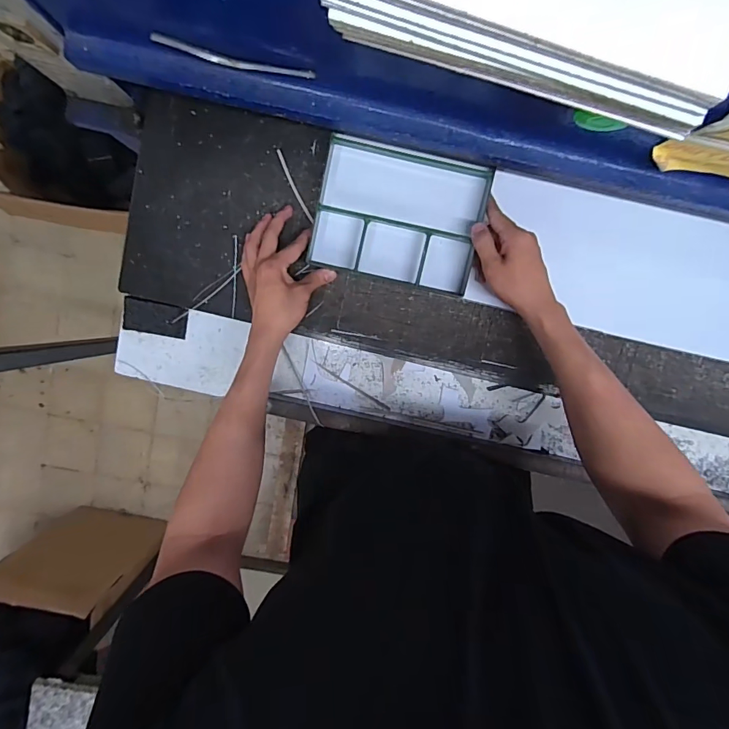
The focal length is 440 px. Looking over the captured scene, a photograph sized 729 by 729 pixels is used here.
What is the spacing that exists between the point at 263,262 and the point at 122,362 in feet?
0.89

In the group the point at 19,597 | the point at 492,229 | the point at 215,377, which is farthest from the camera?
the point at 19,597

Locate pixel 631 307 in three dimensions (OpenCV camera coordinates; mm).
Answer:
(853, -183, 1393)

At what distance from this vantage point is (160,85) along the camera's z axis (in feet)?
1.45

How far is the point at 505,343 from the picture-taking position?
59.0cm

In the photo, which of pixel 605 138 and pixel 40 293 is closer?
pixel 605 138

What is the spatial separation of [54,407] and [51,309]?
0.36m

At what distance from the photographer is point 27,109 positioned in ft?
3.97

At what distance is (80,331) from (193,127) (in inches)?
52.33

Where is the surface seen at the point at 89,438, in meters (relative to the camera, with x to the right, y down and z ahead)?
(-1.050, 0.281, 1.666)

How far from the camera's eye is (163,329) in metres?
0.61

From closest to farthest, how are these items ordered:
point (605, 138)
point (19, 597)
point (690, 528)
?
1. point (690, 528)
2. point (605, 138)
3. point (19, 597)

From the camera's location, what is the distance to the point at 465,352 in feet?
1.95

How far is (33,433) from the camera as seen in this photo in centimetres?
164.4

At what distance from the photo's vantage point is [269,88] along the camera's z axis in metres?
0.42

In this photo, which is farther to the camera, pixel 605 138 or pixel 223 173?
pixel 223 173

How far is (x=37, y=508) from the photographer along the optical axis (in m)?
1.69

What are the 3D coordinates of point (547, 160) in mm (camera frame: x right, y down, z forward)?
(184, -205, 440)

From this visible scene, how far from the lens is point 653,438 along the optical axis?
41.4 cm

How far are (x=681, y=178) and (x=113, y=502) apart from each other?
184.6 centimetres

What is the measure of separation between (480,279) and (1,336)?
1754mm

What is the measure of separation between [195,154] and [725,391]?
30.67 inches

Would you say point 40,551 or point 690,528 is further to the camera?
point 40,551
